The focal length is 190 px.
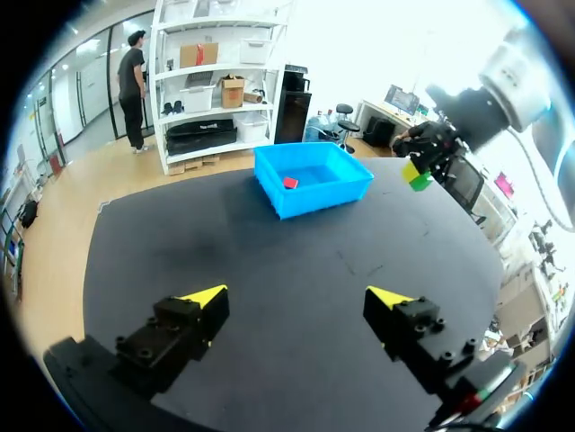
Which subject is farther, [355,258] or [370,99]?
[370,99]

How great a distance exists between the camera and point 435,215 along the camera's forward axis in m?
0.478

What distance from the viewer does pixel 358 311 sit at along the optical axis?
25.3 cm

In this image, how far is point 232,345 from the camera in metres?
0.193

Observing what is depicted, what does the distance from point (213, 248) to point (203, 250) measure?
1.7 cm

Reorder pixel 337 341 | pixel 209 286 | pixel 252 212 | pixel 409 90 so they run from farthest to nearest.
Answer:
pixel 409 90 > pixel 252 212 > pixel 209 286 > pixel 337 341

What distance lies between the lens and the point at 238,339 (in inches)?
7.79

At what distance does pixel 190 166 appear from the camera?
5.178 feet

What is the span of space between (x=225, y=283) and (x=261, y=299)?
5.8cm

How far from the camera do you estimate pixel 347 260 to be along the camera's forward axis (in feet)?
1.035

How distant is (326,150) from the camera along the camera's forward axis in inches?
19.08

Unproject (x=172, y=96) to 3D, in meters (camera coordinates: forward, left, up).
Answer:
(1.335, 1.291, 1.283)

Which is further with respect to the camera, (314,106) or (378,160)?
(314,106)

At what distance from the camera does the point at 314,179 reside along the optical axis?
46.1 centimetres

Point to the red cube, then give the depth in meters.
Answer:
(291, 183), 0.383 meters

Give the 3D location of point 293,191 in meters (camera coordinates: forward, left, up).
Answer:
(0.309, 0.004, 0.048)

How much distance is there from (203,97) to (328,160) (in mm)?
1330

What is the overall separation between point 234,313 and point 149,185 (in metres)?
1.781
